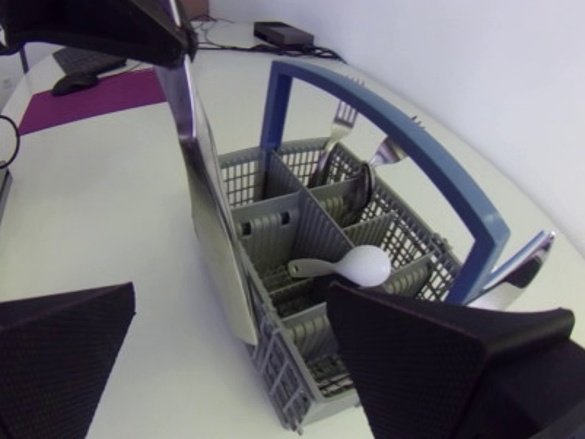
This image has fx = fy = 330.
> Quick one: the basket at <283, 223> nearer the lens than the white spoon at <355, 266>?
No.
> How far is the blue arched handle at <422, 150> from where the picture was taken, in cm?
14 cm.
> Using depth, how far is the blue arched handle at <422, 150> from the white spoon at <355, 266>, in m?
0.09 m.
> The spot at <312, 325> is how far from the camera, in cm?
21 cm.
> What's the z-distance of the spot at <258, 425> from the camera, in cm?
23 cm.
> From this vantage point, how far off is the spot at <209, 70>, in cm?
78 cm.
